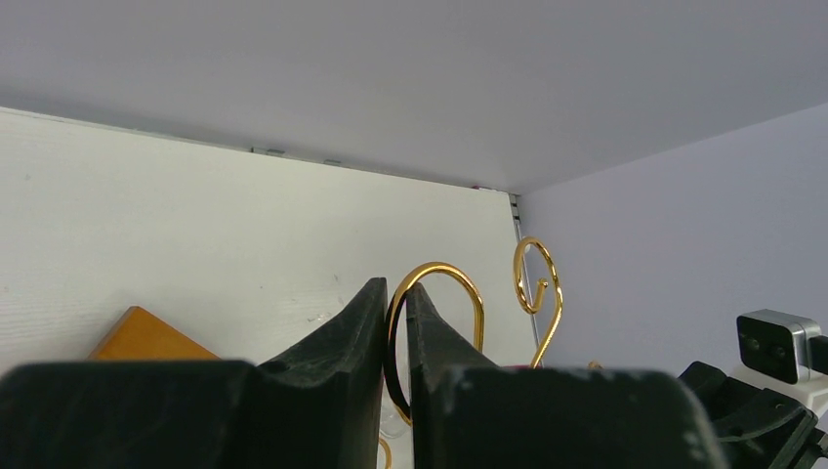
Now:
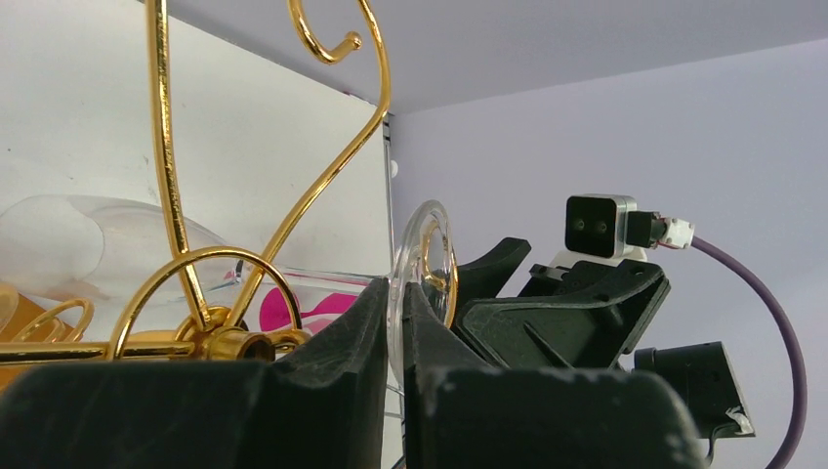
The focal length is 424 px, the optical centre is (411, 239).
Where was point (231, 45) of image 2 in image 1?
[385, 176]
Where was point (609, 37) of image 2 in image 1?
[731, 99]
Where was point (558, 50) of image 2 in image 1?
[675, 119]
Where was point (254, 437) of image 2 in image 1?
on the gripper
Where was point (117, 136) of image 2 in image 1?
[317, 264]
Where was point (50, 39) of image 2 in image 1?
[279, 208]
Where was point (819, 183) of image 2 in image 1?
out of view
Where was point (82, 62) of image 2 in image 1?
[295, 217]
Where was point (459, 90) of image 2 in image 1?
[581, 166]
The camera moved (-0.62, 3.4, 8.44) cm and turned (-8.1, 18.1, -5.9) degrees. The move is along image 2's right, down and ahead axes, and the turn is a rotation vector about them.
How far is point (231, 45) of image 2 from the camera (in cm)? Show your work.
Match in image 1: (385, 176)
Lens distortion: small
Without the rotation = (385, 176) rotated by (8.1, -18.1, 5.9) degrees = (251, 96)
Disparity in y = 96 - 45 = 51 px
Pixels from centre = 96 - 239 = -143 px
Depth = (focal length · move down - pixels from centre · move ahead) / disparity = (424 · 3.4 - (-143) · 8.44) / 51 = (1441.6 - (-1206.92)) / 51 = 2648.52 / 51 = 51.9 cm
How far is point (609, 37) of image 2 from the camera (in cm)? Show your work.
Match in image 1: (731, 99)
Lens distortion: small
Without the rotation = (731, 99) rotated by (8.1, -18.1, 5.9) degrees = (579, 83)
Disparity in y = 83 - 37 = 46 px
Pixels from centre = 83 - 239 = -156 px
Depth = (focal length · move down - pixels from centre · move ahead) / disparity = (424 · 3.4 - (-156) · 8.44) / 46 = (1441.6 - (-1316.64)) / 46 = 2758.24 / 46 = 60.0 cm
